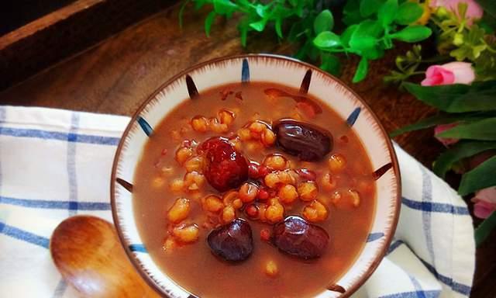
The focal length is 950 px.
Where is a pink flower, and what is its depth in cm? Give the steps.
Location: (449, 74)
Opposite edges: (420, 83), (473, 71)
Size in pixels = sqrt((473 - 420)^2 + (83 - 71)^2) = 54 px
True size: about 3.0 cm
Distance = focal length * true size / size in pixels = 950 * 3.0 / 54 = 52.8 cm
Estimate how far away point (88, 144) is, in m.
0.511
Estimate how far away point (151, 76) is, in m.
0.542
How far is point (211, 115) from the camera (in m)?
0.472
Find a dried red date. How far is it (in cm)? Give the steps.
Location: (303, 140)
Opposite edges: (273, 129), (331, 149)
Size in pixels = sqrt((331 - 273)^2 + (149 - 129)^2) = 61 px
True size: about 2.9 cm
Distance = focal length * true size / size in pixels = 950 * 2.9 / 61 = 45.2 cm
